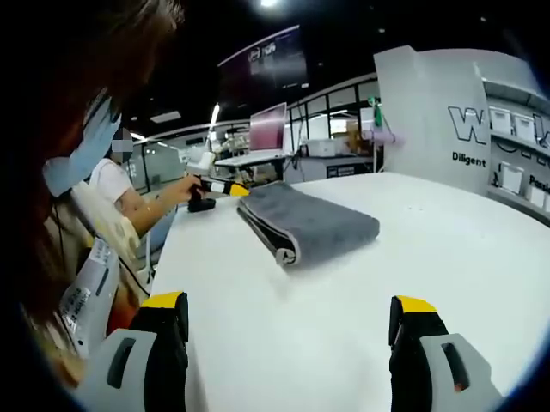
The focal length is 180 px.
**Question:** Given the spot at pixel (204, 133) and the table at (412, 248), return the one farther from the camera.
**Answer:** The spot at pixel (204, 133)

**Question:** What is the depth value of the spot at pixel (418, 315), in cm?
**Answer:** Approx. 6.7 centimeters

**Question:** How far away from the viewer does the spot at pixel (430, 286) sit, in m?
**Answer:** Approx. 0.168 meters

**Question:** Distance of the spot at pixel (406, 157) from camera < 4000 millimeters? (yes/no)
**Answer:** Yes

